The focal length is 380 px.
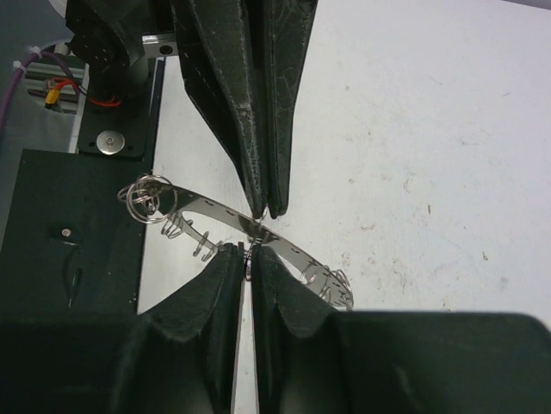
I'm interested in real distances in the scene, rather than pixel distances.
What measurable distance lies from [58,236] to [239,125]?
0.307 m

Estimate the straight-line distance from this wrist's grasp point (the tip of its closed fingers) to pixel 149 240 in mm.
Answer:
265

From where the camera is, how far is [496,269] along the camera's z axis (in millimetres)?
489

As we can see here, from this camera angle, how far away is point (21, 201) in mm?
358

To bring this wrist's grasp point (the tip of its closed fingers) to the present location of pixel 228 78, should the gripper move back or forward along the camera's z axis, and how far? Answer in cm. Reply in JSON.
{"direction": "back", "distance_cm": 2.1}

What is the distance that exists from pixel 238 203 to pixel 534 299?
0.397 m

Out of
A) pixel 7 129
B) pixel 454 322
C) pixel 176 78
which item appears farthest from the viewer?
pixel 176 78

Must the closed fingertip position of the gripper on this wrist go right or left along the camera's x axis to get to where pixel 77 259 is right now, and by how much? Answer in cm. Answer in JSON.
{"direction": "left", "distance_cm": 18.4}

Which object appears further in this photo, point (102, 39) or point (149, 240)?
point (149, 240)

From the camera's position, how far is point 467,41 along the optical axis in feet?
1.990

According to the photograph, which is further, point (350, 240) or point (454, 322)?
point (350, 240)

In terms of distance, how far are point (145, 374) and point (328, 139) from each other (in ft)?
1.517

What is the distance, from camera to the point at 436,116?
54.1 centimetres

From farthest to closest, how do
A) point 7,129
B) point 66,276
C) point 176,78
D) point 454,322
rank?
point 176,78, point 7,129, point 66,276, point 454,322

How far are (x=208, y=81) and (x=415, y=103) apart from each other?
0.449 m

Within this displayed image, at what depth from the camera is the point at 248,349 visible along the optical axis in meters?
0.378

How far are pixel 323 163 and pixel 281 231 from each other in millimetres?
106

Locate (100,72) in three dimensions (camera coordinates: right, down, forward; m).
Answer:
(-0.184, -0.141, 0.380)

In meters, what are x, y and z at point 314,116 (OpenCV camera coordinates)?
(0.050, -0.117, 0.486)

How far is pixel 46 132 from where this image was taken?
389 mm

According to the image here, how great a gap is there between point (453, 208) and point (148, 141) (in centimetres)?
39.2

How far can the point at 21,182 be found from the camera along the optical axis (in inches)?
14.31

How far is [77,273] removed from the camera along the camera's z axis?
35.3cm

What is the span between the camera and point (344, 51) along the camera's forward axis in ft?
1.750

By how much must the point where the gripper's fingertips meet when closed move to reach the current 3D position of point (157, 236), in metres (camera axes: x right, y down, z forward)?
(-0.112, 0.013, 0.239)

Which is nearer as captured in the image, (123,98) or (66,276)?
(66,276)

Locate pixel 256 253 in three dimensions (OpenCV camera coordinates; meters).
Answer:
(-0.007, 0.016, 0.132)
